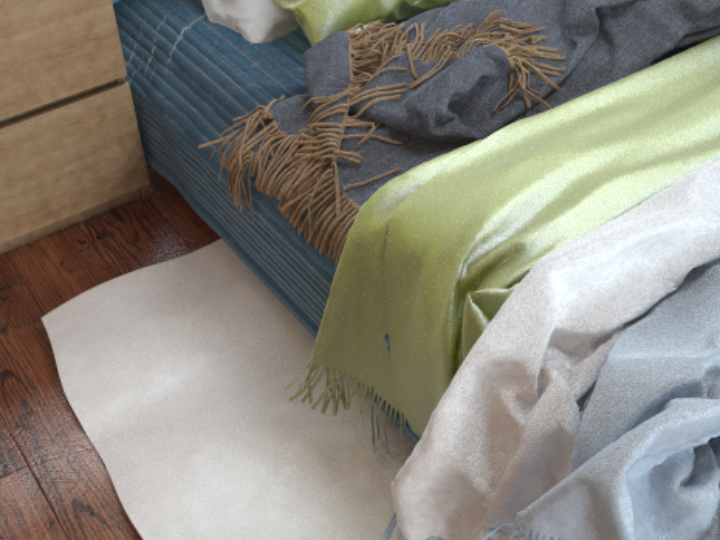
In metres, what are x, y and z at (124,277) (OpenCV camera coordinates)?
(-0.39, 0.01, 2.27)

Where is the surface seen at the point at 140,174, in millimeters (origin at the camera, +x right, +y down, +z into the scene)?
(-396, -173, 2444)

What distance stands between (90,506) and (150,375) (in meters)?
0.24

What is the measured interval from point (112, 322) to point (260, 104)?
42 cm

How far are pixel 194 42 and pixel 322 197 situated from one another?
1.82 feet

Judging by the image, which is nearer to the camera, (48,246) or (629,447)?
(629,447)

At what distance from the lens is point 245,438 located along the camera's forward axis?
1946mm

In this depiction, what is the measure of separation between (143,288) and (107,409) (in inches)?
10.5

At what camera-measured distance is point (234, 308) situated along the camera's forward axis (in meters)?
2.18

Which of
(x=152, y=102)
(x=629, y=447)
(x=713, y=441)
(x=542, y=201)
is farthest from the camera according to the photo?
(x=152, y=102)

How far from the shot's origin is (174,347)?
6.95ft

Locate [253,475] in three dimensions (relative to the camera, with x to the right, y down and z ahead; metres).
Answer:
(-0.14, 0.27, 1.89)

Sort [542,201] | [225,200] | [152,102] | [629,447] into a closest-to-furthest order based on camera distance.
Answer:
[629,447] < [542,201] < [225,200] < [152,102]

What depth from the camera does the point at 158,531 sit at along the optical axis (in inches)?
72.3

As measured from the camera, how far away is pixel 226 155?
217cm

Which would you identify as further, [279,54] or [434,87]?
[279,54]

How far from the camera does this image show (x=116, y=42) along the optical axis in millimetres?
2285

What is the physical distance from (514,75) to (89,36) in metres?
0.74

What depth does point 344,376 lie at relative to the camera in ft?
6.22

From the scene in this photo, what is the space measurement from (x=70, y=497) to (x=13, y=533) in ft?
0.28

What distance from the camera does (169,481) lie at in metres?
1.90

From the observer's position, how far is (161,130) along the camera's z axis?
7.72 ft

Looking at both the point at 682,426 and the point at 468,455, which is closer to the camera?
the point at 682,426
